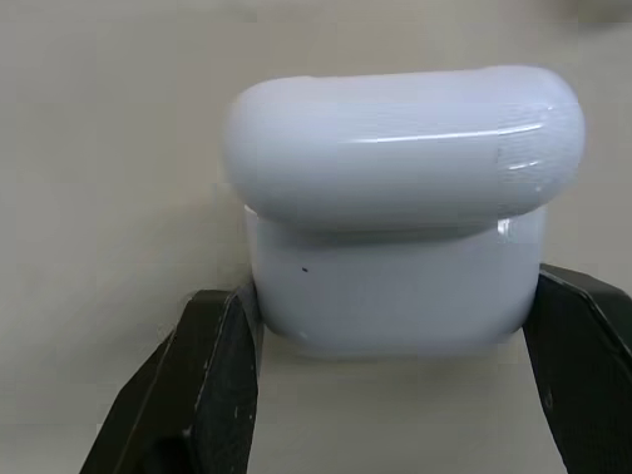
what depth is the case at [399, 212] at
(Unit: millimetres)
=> 68 millimetres.
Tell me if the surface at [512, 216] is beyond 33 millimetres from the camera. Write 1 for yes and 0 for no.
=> 1
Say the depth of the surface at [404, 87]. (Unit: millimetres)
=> 68 millimetres.
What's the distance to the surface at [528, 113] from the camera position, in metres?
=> 0.064 metres.
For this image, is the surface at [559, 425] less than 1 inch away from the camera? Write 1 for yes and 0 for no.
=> 0
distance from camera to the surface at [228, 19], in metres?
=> 0.106 metres.
